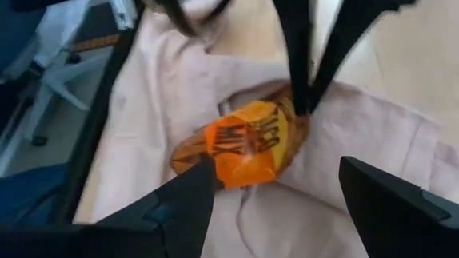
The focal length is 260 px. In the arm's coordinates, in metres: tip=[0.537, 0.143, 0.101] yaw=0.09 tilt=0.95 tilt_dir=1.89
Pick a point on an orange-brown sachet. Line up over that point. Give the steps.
Orange-brown sachet: pixel (253, 140)
Going straight down, the gripper lands at: (307, 212)
Error right in the image ≈ -0.026 m
Error up in the image ≈ 0.037 m
Image right, in the arm's axes = (cos(yaw), sin(yaw)) = (cos(0.09), sin(0.09)) = (0.996, 0.090)
Image up, in the arm's axes = (-sin(yaw), cos(yaw)) = (-0.090, 0.996)
Move = error right × image right + error up × image up = -0.026 × (0.996, 0.090) + 0.037 × (-0.090, 0.996) = (-0.029, 0.035) m
New position = tip + move = (0.537, 0.143) + (-0.029, 0.035) = (0.508, 0.178) m
Length of the move = √((-0.029)² + 0.035²) = 0.045 m
Already lined up (within 0.02 m)? 0.045 ≥ 0.02, so no
